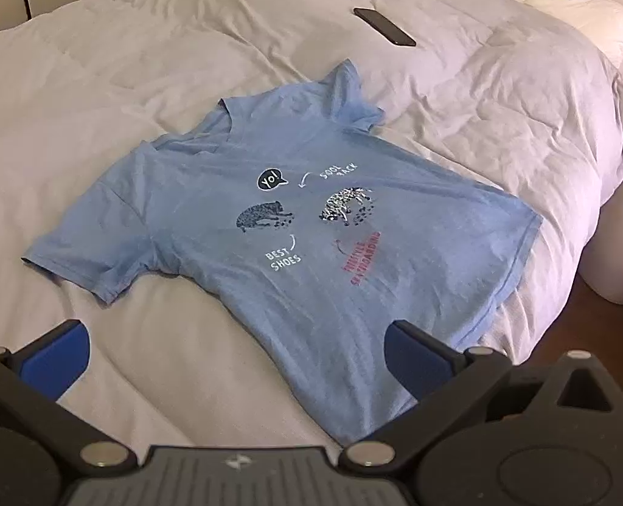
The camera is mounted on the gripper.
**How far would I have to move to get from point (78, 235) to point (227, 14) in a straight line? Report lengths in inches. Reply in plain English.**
Point (78, 235) and point (227, 14) sit about 26.7 in from each other.

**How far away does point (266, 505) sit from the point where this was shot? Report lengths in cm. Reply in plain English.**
From the lens, point (266, 505) is about 5.1 cm away.

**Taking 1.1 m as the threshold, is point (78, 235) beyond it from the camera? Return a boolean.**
false

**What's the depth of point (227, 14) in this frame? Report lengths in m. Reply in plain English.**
In camera coordinates, point (227, 14) has a depth of 0.922 m.

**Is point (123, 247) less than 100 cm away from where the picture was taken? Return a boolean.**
true

